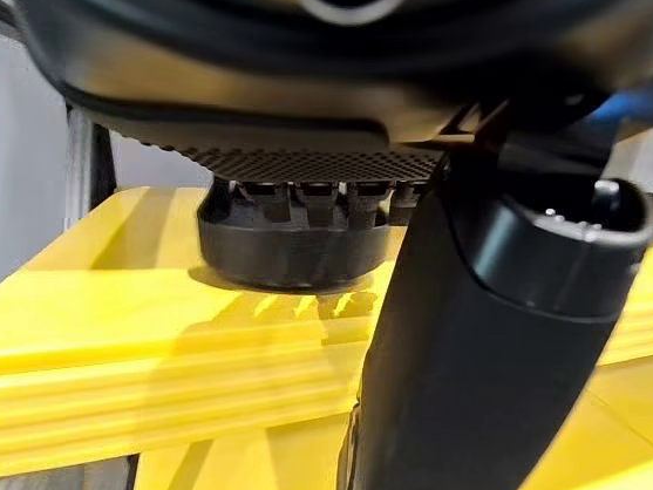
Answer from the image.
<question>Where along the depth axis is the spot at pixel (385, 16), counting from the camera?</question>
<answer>0.05m</answer>
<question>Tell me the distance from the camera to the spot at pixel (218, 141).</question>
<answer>0.07m</answer>
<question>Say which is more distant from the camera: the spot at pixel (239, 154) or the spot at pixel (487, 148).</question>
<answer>The spot at pixel (239, 154)</answer>
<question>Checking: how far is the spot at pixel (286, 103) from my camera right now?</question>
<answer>0.06m</answer>
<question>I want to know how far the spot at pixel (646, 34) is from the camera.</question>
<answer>0.05m</answer>
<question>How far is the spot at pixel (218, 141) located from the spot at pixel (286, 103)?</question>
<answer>0.02m</answer>
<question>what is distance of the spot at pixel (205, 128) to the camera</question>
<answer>0.06m</answer>
